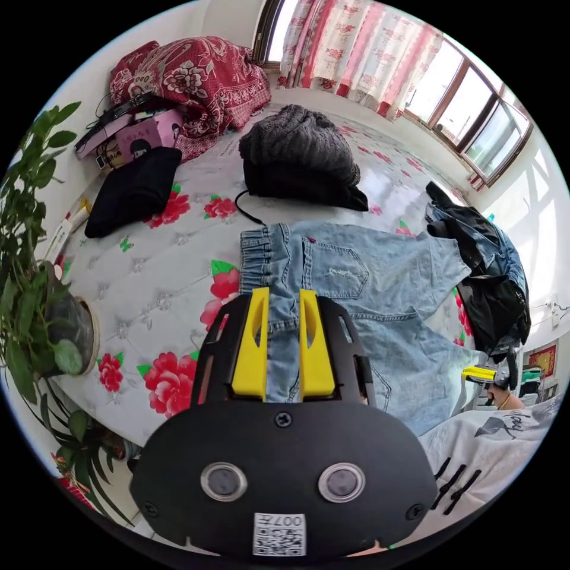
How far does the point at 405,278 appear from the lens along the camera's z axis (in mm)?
366

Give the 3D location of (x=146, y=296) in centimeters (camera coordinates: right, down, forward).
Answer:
(-25.7, 1.5, 24.1)

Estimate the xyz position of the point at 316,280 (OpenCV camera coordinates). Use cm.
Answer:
(5.3, -1.5, 30.3)

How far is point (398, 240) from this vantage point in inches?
16.31

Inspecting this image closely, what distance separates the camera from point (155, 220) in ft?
0.977

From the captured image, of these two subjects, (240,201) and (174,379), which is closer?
(174,379)

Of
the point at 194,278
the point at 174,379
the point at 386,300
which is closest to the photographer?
the point at 174,379

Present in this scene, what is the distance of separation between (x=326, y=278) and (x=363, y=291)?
8.5 centimetres

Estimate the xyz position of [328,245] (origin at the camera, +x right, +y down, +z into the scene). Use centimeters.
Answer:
(8.7, -9.0, 33.8)

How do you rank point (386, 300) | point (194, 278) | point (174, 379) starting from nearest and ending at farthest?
point (174, 379), point (194, 278), point (386, 300)

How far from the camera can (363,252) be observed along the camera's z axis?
361 mm

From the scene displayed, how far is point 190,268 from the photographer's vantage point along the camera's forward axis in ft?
0.902

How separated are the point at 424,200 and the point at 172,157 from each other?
1.077 meters

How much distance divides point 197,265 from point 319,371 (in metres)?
0.289

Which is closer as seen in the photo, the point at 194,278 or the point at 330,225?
the point at 194,278

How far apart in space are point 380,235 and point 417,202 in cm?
45.3

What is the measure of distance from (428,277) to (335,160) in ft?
1.346

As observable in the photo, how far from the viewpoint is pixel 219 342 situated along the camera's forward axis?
3.06 inches

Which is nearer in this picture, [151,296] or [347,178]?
[151,296]

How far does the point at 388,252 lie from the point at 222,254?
1.297ft

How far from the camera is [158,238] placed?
284 millimetres

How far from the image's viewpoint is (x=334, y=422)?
0.044m

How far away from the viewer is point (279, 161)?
30.0 centimetres
